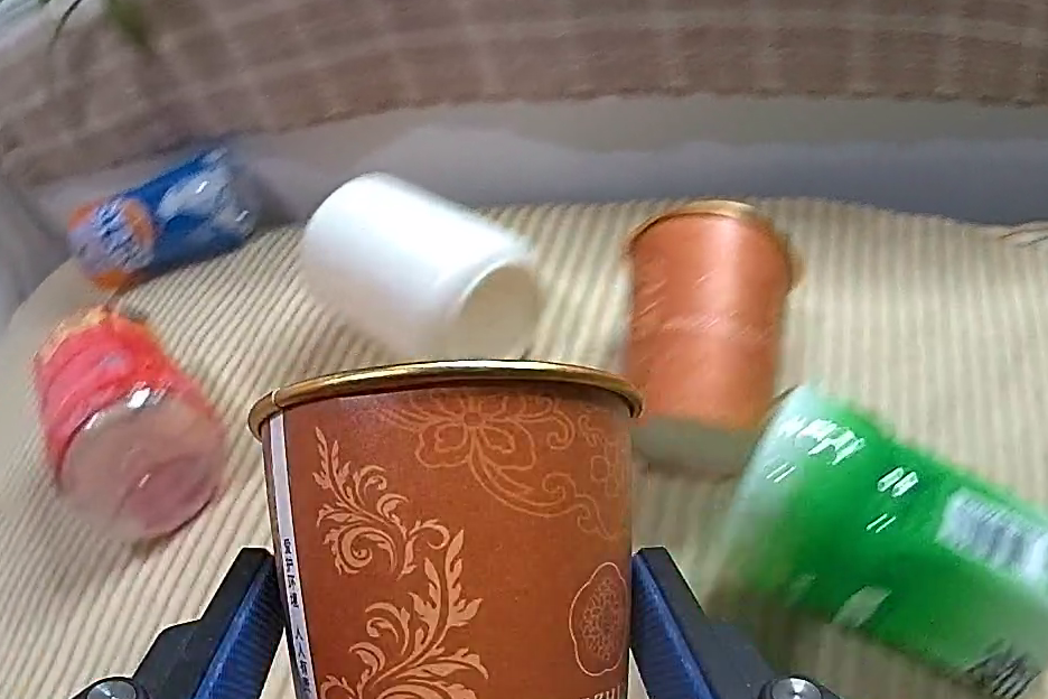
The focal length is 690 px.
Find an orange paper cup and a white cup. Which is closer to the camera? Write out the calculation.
Orange paper cup: pixel (446, 505), depth ~ 8.6 cm
White cup: pixel (427, 278), depth ~ 26.4 cm
Depths: 8.6 < 26.4
Closer to the camera: orange paper cup
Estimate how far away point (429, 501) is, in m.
0.09
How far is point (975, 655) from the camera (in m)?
0.14
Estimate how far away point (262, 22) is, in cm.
34.0
